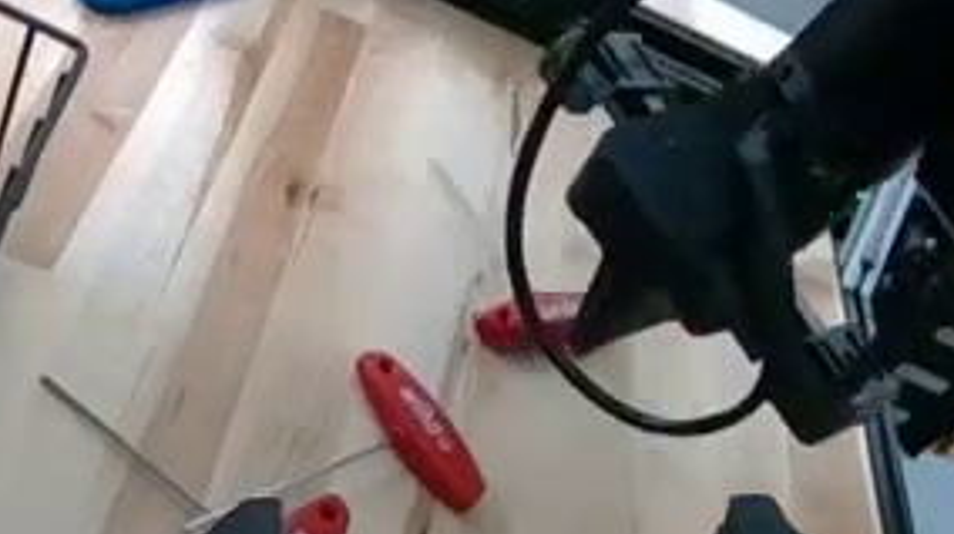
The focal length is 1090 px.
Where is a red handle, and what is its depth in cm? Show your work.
Location: (435, 455)
Edges: (360, 357), (475, 501)
Span in the image = √((475 − 360)² + (501 − 357)²) = 184 px
Actual span ≈ 7.7 cm
Depth = focal length × actual span / span in the image = 1090 × 7.7 / 184 = 45.6 cm
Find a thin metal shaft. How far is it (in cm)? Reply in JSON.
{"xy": [52, 387], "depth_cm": 40.2}
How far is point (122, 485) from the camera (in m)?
0.389
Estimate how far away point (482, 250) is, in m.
0.548
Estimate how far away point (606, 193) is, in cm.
35.4
